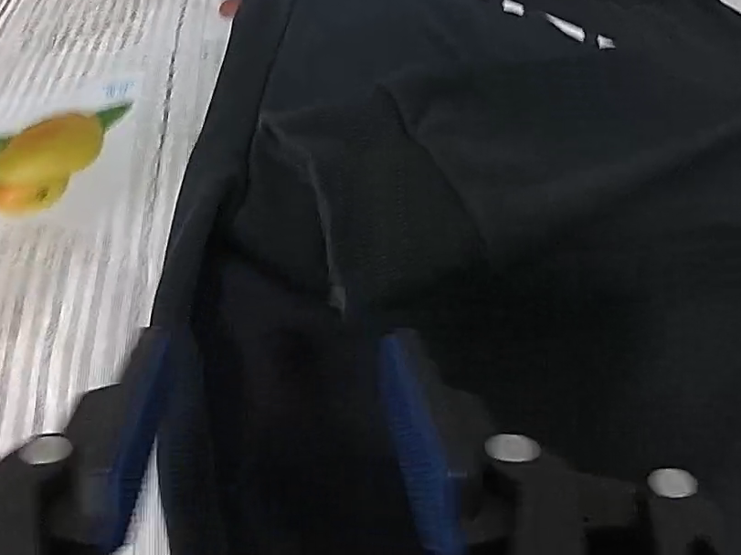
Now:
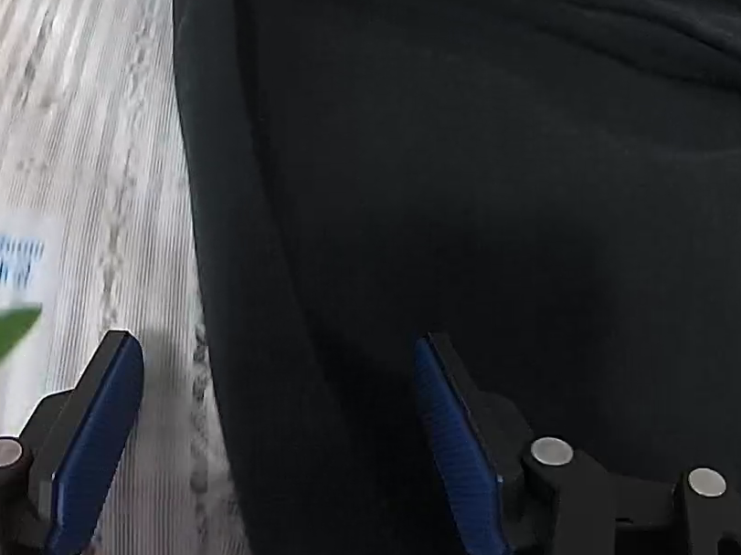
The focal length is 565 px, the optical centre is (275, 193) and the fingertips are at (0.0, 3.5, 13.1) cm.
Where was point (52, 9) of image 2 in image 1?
[43, 374]
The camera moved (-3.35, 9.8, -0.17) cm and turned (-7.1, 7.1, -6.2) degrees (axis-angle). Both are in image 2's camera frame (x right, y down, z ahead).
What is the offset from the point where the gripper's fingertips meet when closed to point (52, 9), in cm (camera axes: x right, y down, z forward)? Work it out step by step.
In image 1: (43, 374)
Lens distortion: too large to triangulate
Depth by eye ≈ 18.0 cm
Right of the camera ≈ -7.9 cm
Down from the camera ≈ -6.5 cm
From the fingertips = (right, down, depth) - fingertips = (-7.9, -6.5, 18.0) - (0.0, 3.5, 13.1) = (-7.9, -10.0, 4.9) cm
Between the fingers? no
